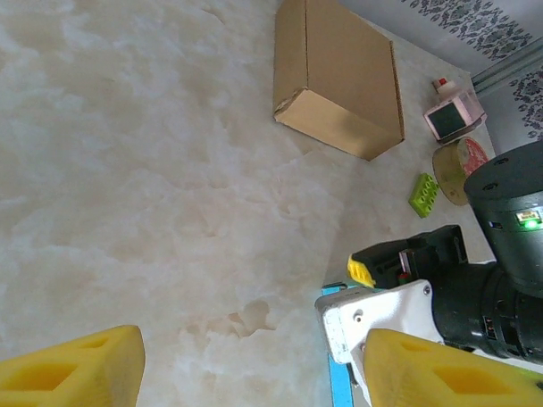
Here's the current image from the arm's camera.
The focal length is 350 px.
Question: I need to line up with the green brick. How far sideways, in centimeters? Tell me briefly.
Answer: Maybe 22.9 centimeters right.

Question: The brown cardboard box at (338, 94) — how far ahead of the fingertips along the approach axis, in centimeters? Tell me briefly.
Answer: Something like 30.4 centimeters.

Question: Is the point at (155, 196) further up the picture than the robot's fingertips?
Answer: Yes.

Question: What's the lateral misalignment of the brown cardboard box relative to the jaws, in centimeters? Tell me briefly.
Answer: Looks like 8.5 centimeters right.

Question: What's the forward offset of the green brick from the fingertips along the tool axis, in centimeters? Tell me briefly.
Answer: 36.9 centimeters from the fingertips.

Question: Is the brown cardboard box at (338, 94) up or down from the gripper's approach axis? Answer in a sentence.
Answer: The gripper should go up.

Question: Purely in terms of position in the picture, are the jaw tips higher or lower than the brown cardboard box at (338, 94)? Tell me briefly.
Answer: In the picture, the jaw tips appear lower than the brown cardboard box at (338, 94).

